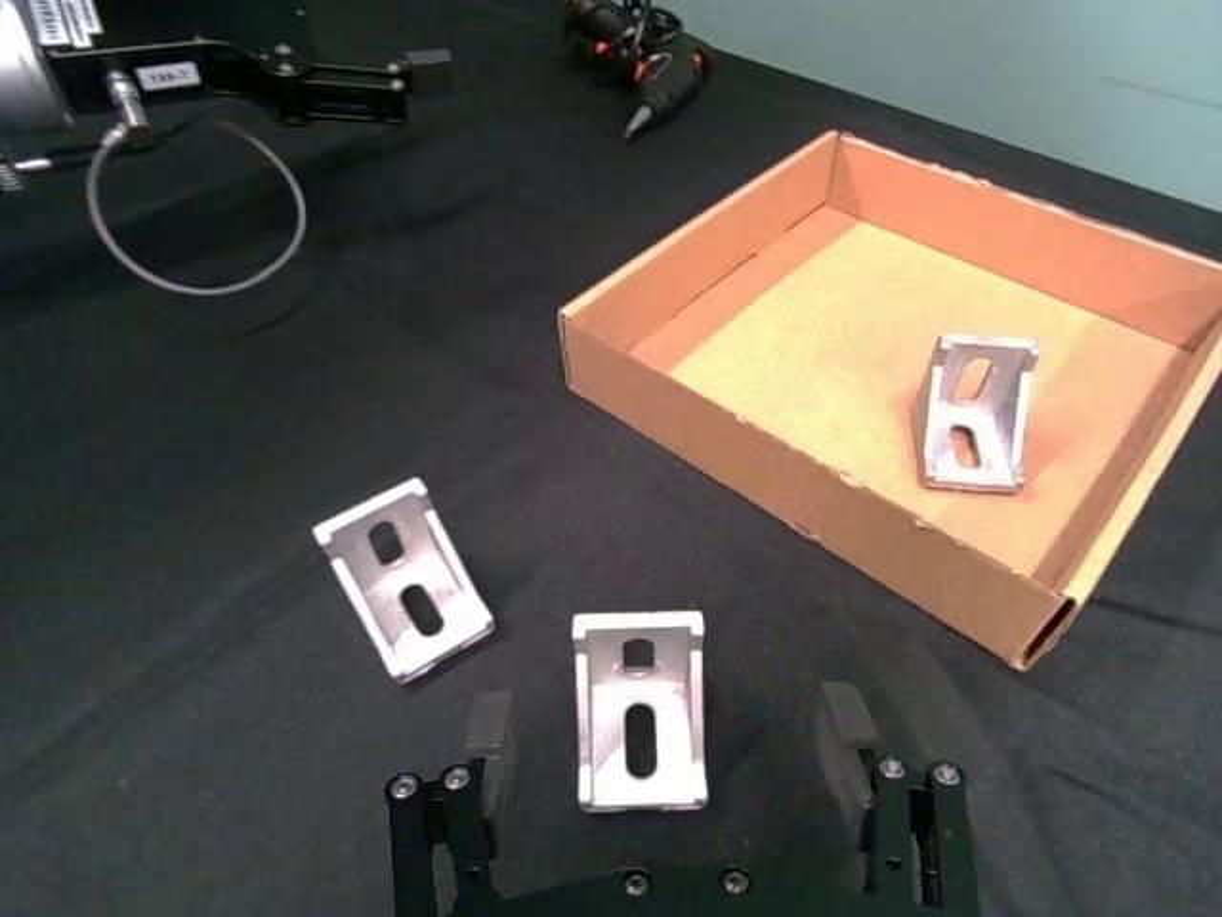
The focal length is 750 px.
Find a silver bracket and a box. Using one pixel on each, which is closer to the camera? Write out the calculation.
Silver bracket: at (638, 658), depth: about 22.4 cm
Box: at (766, 339), depth: about 33.6 cm
Comparison: 22.4 < 33.6
Closer: silver bracket
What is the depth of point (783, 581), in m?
0.256
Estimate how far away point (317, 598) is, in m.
0.256
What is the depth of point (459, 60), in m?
0.558
